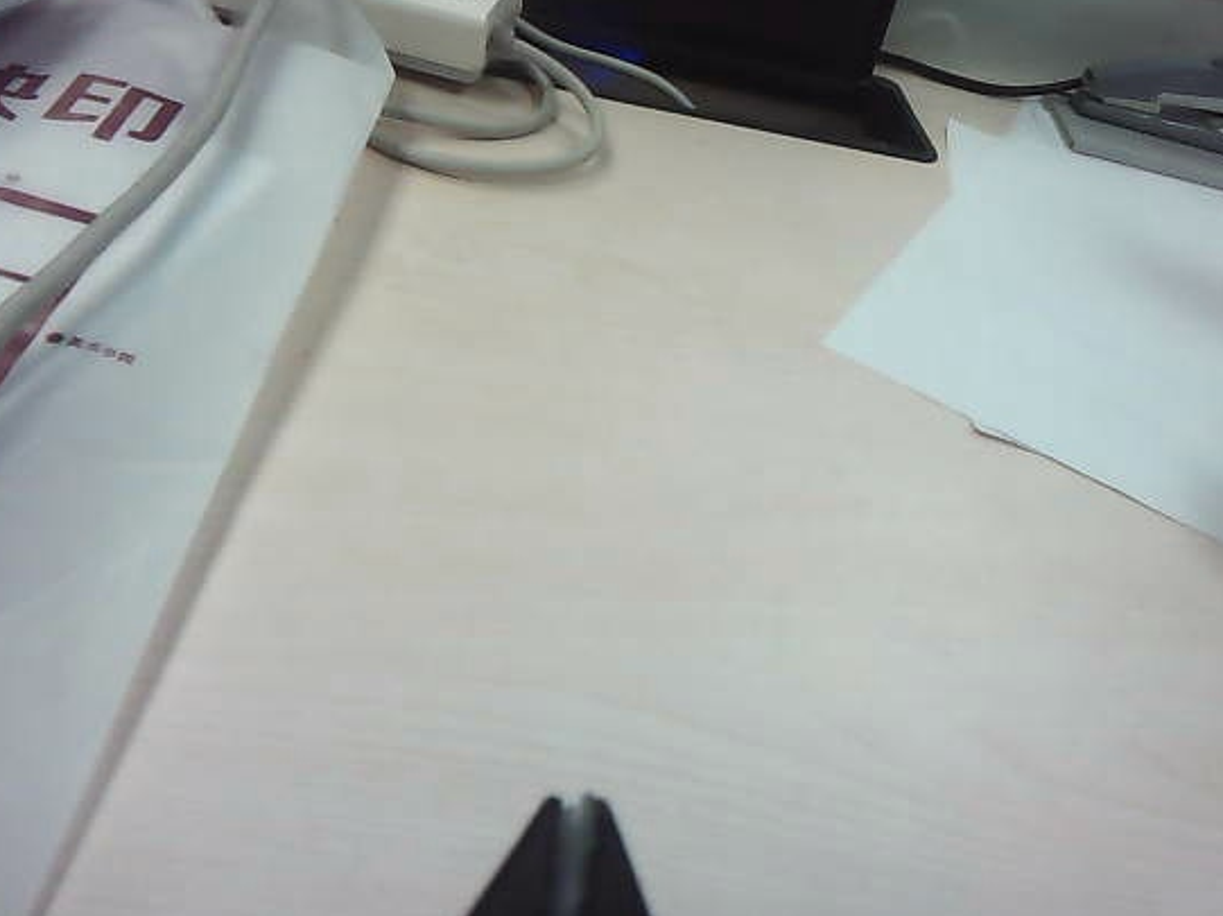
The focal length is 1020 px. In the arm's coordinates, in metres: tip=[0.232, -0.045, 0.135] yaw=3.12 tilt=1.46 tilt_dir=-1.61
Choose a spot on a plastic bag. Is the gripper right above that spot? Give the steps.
Plastic bag: at (71, 313)
Going straight down, the gripper lands: below the image
Offset right in the image ≈ -0.139 m
Offset up in the image ≈ 0.178 m
Image right, in the arm's axes = (cos(yaw), sin(yaw)) = (cos(3.12), sin(3.12)) = (-1.000, 0.022)
Image up, in the arm's axes = (-sin(yaw), cos(yaw)) = (-0.022, -1.000)
Move = offset right × image right + offset up × image up = -0.139 × (-1.000, 0.022) + 0.178 × (-0.022, -1.000) = (0.135, -0.181) m
New position = tip + move = (0.232, -0.045) + (0.135, -0.181) = (0.367, -0.226) m
Length of the move = √(0.135² + (-0.181)²) = 0.226 m
Lined up (within 0.02 m)? 0.226 ≥ 0.02, so no
